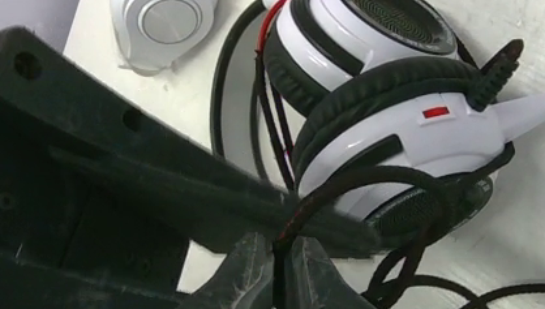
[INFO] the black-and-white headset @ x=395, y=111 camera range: 222 millimeters
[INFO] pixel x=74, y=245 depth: 163 millimeters
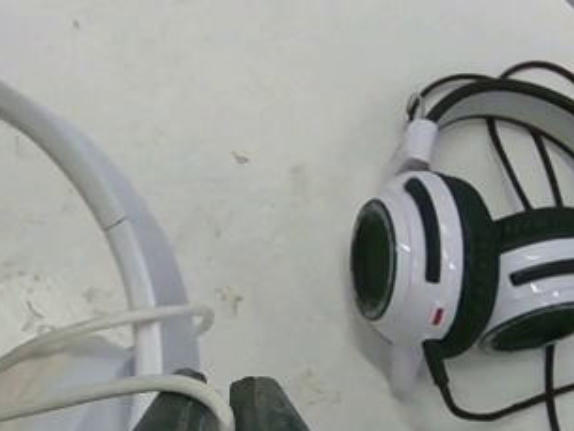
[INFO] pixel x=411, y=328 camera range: 426 millimeters
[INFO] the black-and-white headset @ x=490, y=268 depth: 412 millimeters
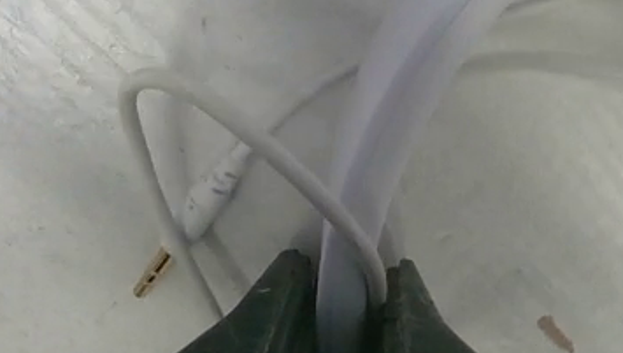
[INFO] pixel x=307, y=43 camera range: 134 millimeters
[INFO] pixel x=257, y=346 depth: 96 millimeters
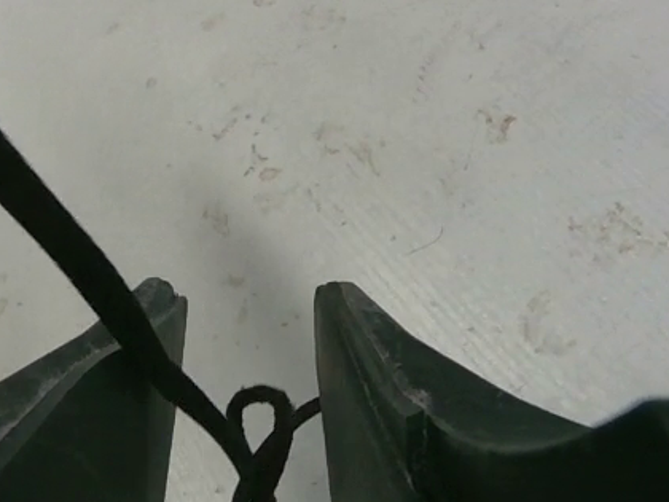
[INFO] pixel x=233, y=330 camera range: 302 millimeters
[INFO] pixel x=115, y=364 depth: 97 millimeters
